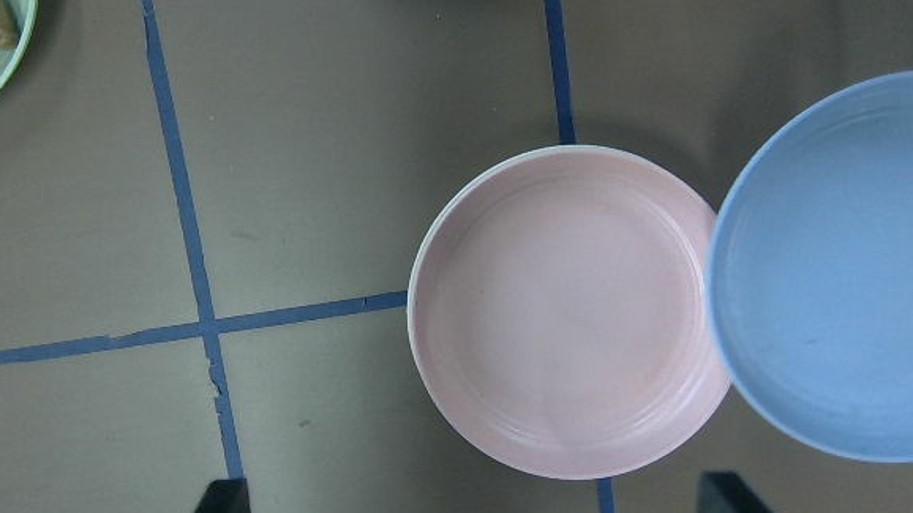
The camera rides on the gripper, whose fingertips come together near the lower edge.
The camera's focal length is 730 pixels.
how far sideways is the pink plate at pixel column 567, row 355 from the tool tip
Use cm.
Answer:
Right: 8.8 cm
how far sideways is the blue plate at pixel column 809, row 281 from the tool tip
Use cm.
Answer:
Right: 22.2 cm
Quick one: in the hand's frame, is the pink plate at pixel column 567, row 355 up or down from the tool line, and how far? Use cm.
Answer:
Down: 5.8 cm
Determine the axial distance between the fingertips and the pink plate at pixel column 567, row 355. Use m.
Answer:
0.308 m
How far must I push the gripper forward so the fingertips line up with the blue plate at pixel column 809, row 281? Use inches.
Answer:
10.6 in
